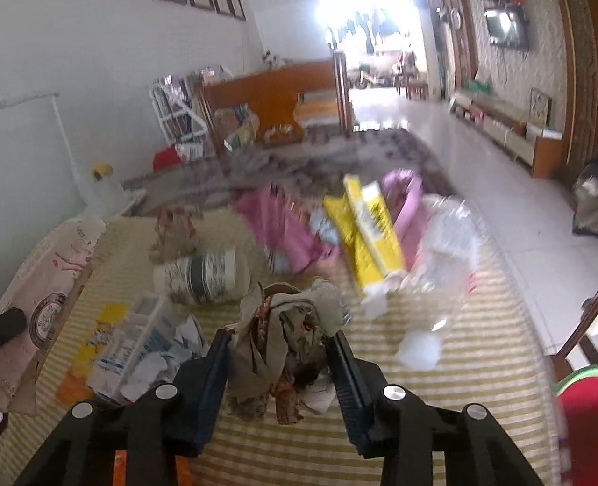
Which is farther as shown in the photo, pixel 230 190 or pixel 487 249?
pixel 230 190

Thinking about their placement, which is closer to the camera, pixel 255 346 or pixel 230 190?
pixel 255 346

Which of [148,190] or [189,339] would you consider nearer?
[189,339]

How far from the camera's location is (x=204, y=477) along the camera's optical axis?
0.489 ft

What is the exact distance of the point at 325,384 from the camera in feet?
0.359

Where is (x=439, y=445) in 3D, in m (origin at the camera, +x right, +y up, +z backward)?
(0.041, -0.055, -0.059)

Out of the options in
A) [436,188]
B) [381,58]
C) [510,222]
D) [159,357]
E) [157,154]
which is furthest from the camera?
[381,58]

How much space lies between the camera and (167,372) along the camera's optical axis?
0.563 feet

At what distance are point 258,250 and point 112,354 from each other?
209 mm

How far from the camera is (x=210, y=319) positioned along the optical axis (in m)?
0.276

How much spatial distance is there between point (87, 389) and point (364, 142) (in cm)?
63.8

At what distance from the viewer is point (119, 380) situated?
0.566 feet

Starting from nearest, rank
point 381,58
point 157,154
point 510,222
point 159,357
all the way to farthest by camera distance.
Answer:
point 159,357
point 157,154
point 510,222
point 381,58

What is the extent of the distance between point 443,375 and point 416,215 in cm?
16.9

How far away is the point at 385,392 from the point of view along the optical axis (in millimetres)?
73

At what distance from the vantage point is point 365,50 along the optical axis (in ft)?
13.527

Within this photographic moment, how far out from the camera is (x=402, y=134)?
1.987ft

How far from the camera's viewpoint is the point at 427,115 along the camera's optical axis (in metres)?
3.309

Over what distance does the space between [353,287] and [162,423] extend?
23.6 cm

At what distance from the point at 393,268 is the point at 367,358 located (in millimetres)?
76

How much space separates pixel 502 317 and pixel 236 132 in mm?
756

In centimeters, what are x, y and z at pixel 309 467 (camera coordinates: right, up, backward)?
(1.0, -15.0, -15.1)

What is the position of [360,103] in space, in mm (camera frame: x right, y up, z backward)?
(985, 2181, -4042)
